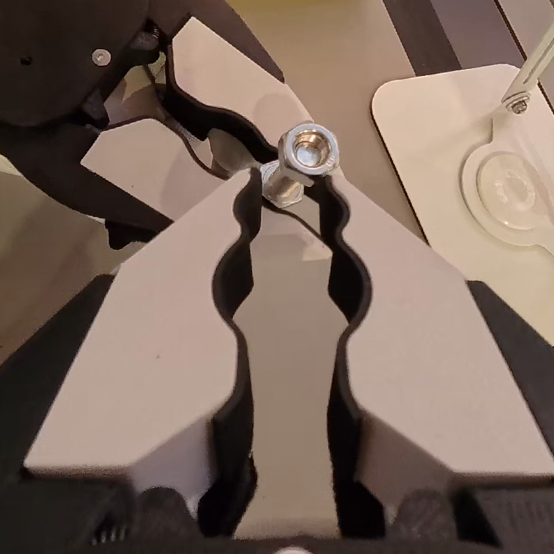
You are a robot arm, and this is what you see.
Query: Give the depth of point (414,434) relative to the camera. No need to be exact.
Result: 0.07 m.
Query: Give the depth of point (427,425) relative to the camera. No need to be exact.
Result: 0.07 m.
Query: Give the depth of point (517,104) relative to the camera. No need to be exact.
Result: 0.39 m.
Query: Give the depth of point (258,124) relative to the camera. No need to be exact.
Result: 0.18 m.
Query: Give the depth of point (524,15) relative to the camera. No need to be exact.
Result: 0.45 m.
